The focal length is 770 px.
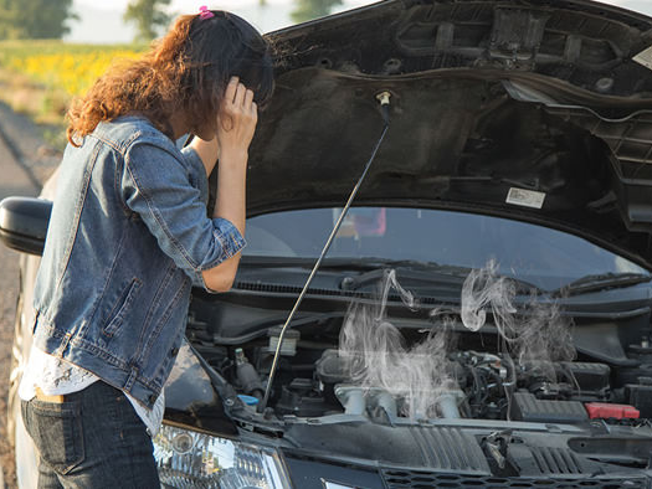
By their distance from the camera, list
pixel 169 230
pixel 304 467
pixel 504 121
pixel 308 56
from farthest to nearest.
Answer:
pixel 504 121 → pixel 308 56 → pixel 304 467 → pixel 169 230

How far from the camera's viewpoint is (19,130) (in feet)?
49.0

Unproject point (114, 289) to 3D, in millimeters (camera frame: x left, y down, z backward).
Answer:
(453, 97, -1660)

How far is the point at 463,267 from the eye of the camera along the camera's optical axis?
2.99 meters

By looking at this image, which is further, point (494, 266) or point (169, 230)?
point (494, 266)

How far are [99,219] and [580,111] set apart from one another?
1647 mm

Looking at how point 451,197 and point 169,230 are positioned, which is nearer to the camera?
point 169,230

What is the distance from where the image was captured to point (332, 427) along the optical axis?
6.94 ft

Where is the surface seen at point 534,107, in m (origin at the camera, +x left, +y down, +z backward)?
(-0.72, -0.47, -2.63)

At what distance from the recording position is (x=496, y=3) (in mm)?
2273

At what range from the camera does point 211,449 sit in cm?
200

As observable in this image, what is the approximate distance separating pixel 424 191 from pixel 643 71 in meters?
0.92

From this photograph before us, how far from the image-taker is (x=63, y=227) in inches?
66.5

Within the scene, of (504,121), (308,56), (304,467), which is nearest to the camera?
(304,467)

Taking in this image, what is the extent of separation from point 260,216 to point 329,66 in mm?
790

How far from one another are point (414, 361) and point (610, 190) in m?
1.01

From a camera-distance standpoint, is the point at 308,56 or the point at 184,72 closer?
the point at 184,72

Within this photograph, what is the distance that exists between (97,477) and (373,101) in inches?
58.7

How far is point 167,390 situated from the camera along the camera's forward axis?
2154 millimetres

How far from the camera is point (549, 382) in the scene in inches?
106

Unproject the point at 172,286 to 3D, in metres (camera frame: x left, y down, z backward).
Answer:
(0.35, 0.09, -1.75)

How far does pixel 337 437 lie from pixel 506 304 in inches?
41.1

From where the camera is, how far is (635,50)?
237cm
